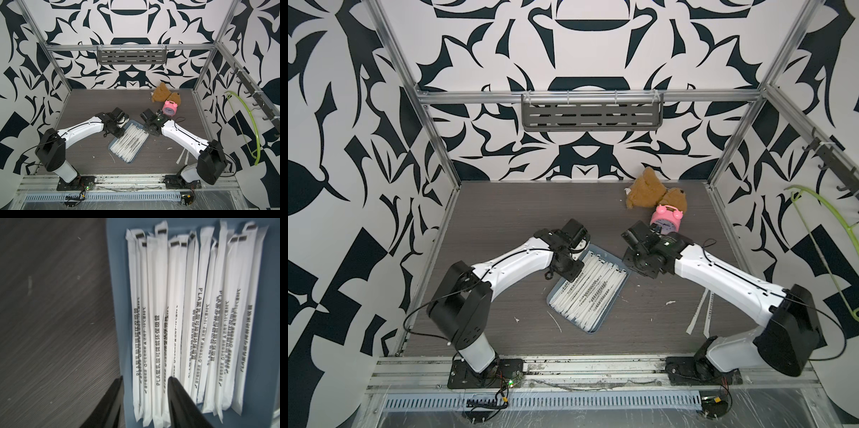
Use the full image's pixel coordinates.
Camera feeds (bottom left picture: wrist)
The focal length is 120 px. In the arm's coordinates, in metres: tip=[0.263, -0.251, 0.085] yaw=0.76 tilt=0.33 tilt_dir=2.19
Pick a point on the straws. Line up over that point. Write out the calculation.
Straws: at (190, 309)
Where the gripper would land: (140, 355)
Error right in the image: about 0.064 m
Error up in the image: about 0.055 m
Image right, in the arm's axes = (cos(yaw), sin(yaw)) = (cos(0.76), sin(0.76)) = (0.725, 0.689)
Image up, in the arm's axes = (-sin(yaw), cos(yaw)) = (-0.689, 0.725)
Move = error right * image right + error up * image up = 0.064 * (0.725, 0.689) + 0.055 * (-0.689, 0.725) = (0.009, 0.084) m
Target = tip + move = (0.263, -0.251) + (0.009, 0.084) = (0.272, -0.167) m
Length of the move = sqrt(0.009^2 + 0.084^2) = 0.084 m
Lined up to begin with (within 0.02 m)? 0.084 >= 0.02, so no
